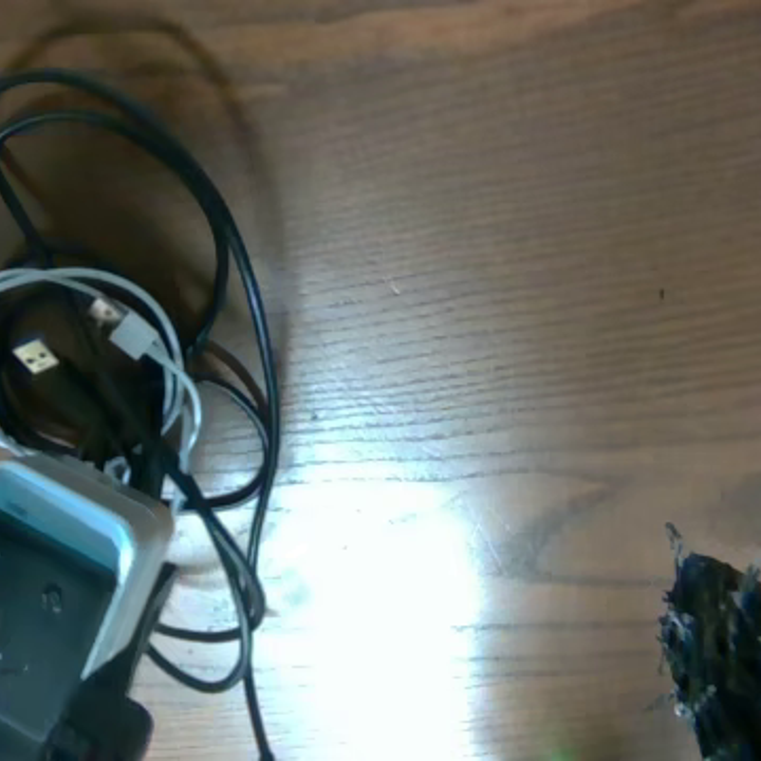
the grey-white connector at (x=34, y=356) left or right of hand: left
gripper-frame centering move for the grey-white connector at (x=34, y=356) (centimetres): 11.8 left, then 4.2 down
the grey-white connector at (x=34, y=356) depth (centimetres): 29.2
